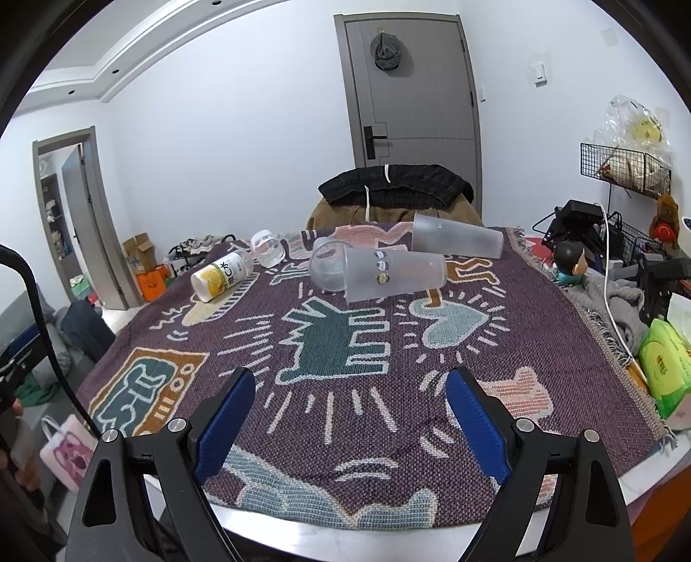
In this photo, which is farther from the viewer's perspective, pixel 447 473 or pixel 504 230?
pixel 504 230

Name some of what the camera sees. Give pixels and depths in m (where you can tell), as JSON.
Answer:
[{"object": "smaller clear cup", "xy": [326, 268]}, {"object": "stickered cup", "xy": [395, 275], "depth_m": 0.371}, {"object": "patterned cloth", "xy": [337, 342], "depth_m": 0.335}]

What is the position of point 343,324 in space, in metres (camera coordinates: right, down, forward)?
(-0.008, 0.038, 0.366)

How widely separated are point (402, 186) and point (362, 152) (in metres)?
1.07

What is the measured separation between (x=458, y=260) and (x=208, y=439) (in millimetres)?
511

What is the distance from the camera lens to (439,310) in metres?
0.36

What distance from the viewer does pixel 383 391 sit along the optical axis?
25.8cm

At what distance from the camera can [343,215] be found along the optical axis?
0.83 meters

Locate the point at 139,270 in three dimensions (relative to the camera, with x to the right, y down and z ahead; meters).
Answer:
(-2.172, -0.270, 2.117)

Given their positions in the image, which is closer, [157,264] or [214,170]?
[214,170]

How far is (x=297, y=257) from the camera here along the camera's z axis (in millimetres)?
614

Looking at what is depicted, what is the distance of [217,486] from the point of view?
0.17 metres

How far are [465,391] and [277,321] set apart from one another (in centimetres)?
33.7

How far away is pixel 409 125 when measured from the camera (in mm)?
1490

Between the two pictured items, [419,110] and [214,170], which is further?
[214,170]

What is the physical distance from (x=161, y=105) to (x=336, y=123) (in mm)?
1599

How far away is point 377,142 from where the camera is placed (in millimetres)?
1577

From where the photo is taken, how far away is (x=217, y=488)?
170 millimetres
